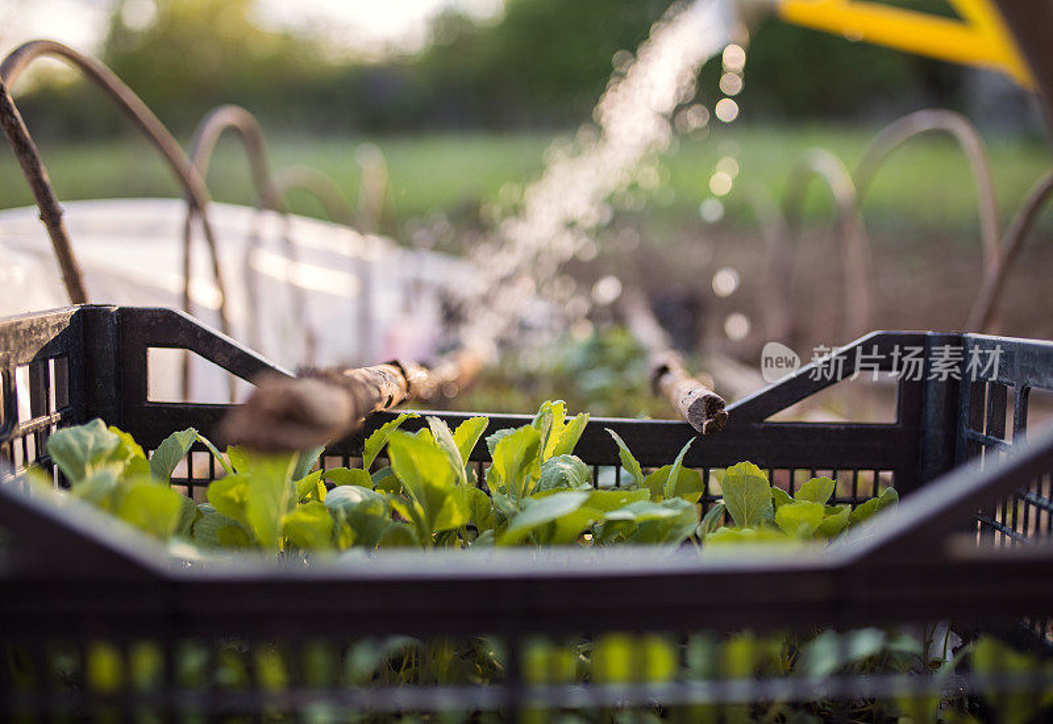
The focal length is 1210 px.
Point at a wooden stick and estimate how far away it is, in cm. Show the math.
Pixel: (334, 402)
Edge pixels: (219, 431), (479, 362)
Apparent span = √((479 - 219)² + (431 - 362)²) = 269 px
Actual span ≈ 14.0 cm
Depth = focal length × actual span / apparent span = 1210 × 14.0 / 269 = 63.0 cm
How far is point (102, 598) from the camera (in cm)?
55.0
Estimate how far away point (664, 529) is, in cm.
81.9
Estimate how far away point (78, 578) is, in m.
0.549
